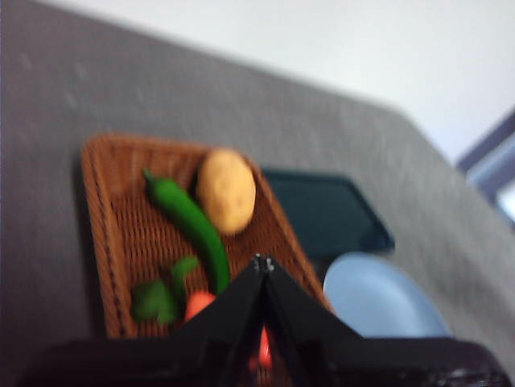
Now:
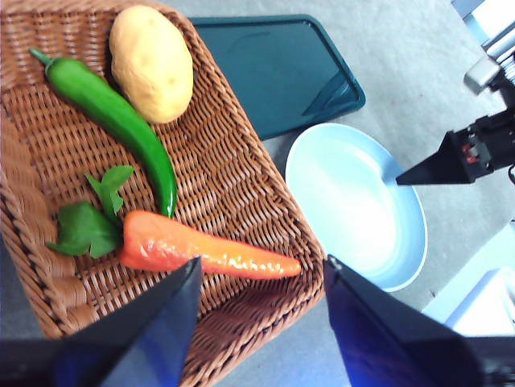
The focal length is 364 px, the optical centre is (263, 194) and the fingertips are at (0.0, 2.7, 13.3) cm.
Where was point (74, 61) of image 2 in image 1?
[170, 182]
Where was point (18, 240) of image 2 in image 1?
[112, 292]
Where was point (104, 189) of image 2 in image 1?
[176, 271]
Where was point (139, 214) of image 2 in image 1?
[201, 293]
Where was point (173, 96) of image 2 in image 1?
[238, 214]
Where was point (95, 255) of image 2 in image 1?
[161, 321]
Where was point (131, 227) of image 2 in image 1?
[192, 304]
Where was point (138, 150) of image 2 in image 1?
[203, 249]
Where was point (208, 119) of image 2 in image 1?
[263, 236]
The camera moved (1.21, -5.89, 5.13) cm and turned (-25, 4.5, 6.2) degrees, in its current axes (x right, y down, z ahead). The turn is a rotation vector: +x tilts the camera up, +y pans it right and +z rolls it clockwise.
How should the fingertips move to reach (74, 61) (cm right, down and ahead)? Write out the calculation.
Same point in image 1: (170, 182)
Lens distortion: small
Without the rotation = (170, 182) rotated by (25, -4.5, -6.2) degrees = (115, 21)
Shift in x = 115 - 74 = 41 px
Pixels from centre = 115 - 263 = -148 px
Depth = (focal length * move right - pixels from centre * move ahead) / shift = (364 * 1.21 - (-148) * 5.13) / 41 = (440.44 - (-759.24)) / 41 = 1199.68 / 41 = 29.3 cm
Right of the camera ~ -15.1 cm
Down from the camera ~ -10.5 cm
Offset = (right, down, depth) - fingertips = (-15.1, -10.5, 29.3) - (0.0, 2.7, 13.3) = (-15.1, -13.2, 16.0) cm
If I closed now, would that point be between the fingertips? no
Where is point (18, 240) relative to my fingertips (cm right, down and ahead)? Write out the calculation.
Same point in image 1: (112, 292)
Lens distortion: small
Without the rotation = (112, 292) rotated by (25, -4.5, -6.2) degrees = (85, 149)
Shift in y = 149 - 240 = -91 px
Pixels from centre = 149 - 194 = -45 px
Depth = (focal length * move down - pixels from centre * move ahead) / shift = (364 * (-5.89) - (-45) * 5.13) / (-91) = (-2143.96 - (-230.85)) / (-91) = -1913.11 / (-91) = 21.0 cm
Right of the camera = (x - centre x) * depth / focal length = (18 - 263) * 21.0 / 364 = -14.1 cm
Down from the camera = (y - centre y) * depth / focal length = (240 - 194) * 21.0 / 364 = 2.7 cm
Offset = (right, down, depth) - fingertips = (-14.1, 2.7, 21.0) - (0.0, 2.7, 13.3) = (-14.1, 0.0, 7.7) cm
If I closed now, would that point be between the fingertips? no
